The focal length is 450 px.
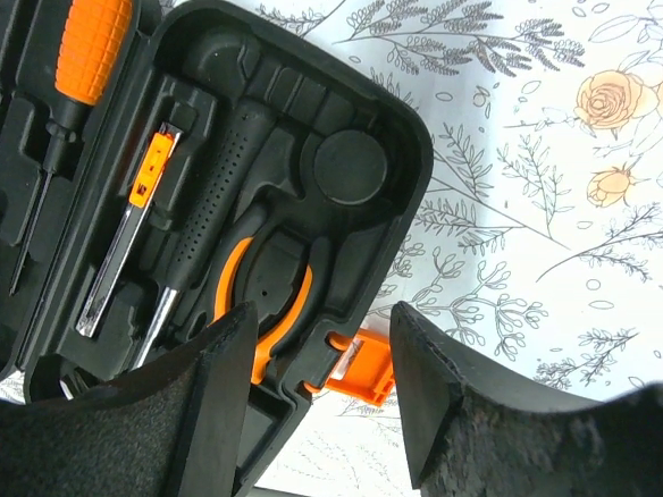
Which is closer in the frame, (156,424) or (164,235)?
(156,424)

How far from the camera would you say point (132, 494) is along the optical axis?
6.0cm

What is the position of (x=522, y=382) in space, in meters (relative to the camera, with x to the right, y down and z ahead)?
(0.034, 0.024, 0.080)

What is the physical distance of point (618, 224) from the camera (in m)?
0.212

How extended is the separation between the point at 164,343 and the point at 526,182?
205mm

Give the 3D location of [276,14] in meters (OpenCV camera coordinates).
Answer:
(-0.027, -0.116, 0.221)

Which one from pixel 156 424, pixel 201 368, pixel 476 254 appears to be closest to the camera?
pixel 156 424

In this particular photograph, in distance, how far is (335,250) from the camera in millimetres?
210

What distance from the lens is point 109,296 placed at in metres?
0.234

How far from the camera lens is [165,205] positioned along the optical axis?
21.9 cm

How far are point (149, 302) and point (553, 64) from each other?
0.232m

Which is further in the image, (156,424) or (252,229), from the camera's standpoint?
(252,229)

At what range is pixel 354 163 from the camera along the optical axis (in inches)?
7.92

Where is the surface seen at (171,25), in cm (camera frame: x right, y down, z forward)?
(-7.0, -9.7, 19.3)

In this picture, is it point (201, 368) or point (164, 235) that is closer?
point (201, 368)

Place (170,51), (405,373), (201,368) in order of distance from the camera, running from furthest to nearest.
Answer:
1. (170,51)
2. (405,373)
3. (201,368)

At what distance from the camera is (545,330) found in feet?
0.742

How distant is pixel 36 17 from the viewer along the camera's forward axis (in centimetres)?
22.2

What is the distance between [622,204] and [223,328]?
0.196 meters

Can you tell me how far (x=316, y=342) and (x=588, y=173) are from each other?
5.97 inches

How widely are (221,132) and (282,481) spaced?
20.8 cm

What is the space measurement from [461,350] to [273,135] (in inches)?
5.62

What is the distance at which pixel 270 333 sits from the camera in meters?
0.225
